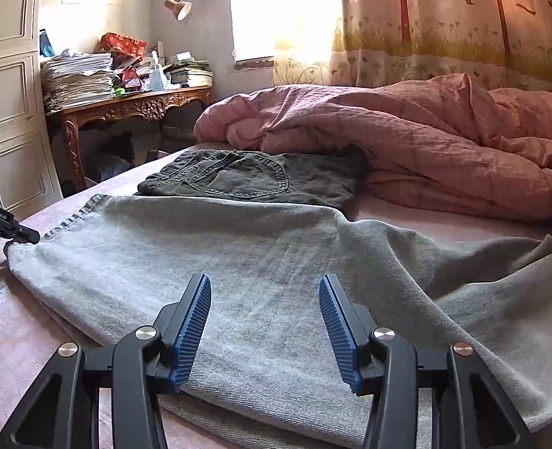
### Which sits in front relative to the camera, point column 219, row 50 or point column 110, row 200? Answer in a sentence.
Point column 110, row 200 is closest.

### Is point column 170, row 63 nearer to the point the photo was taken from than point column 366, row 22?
no

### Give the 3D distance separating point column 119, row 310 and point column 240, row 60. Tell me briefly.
Straight line: 56.4 inches.

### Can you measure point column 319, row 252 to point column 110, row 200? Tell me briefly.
~13.4 inches

